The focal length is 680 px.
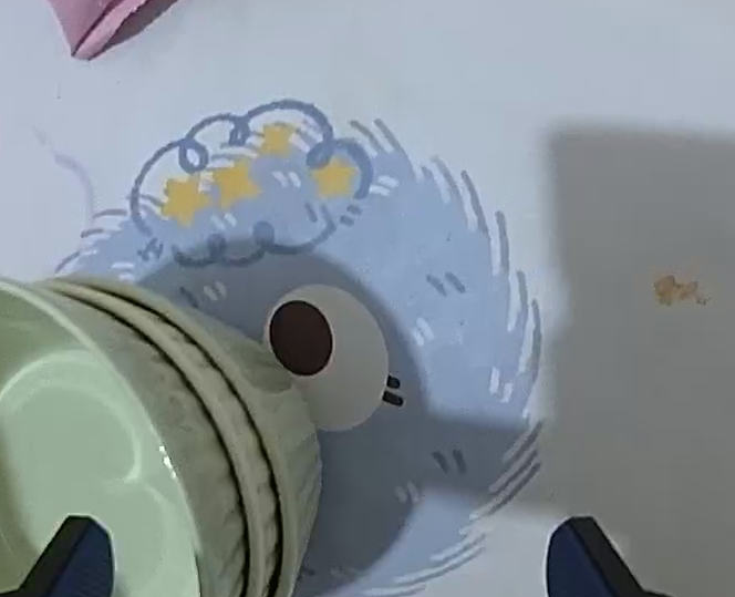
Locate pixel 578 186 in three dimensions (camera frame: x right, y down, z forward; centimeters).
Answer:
(5.9, -3.2, 18.3)

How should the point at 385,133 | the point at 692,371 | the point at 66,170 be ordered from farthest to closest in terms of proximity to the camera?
the point at 66,170
the point at 385,133
the point at 692,371

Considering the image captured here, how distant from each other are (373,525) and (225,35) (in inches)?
6.45

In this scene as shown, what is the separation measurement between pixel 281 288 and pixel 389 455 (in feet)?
0.196

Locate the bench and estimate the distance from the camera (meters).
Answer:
(631, 18), 0.177 meters

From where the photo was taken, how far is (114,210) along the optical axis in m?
0.223

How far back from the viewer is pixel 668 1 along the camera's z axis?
174 millimetres

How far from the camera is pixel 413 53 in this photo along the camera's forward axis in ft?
0.639

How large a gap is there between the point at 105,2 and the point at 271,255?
0.107 meters

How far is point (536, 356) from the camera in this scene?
0.186 m

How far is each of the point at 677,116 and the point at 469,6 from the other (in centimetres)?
6.9

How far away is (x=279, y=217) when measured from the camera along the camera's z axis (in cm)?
20.6

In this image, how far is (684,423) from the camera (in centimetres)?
17.5

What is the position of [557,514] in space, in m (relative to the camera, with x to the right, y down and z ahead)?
(0.055, 0.061, 0.184)

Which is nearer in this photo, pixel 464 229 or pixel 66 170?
pixel 464 229

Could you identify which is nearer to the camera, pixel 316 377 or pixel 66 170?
pixel 316 377

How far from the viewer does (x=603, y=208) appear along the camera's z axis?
0.181m

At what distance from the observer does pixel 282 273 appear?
0.675 feet
